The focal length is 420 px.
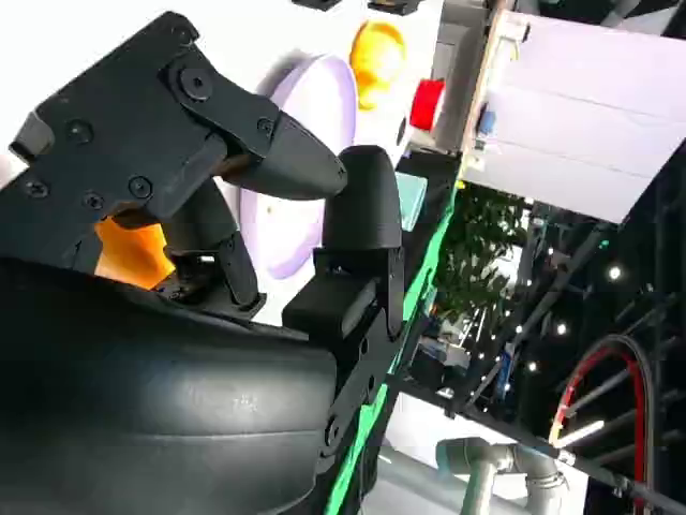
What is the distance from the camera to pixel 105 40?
17.4 centimetres

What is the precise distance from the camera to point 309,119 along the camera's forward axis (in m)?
0.373

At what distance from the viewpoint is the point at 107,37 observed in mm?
175

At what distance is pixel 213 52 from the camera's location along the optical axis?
0.234 meters

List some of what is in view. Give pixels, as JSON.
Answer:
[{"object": "plate", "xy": [312, 119]}]
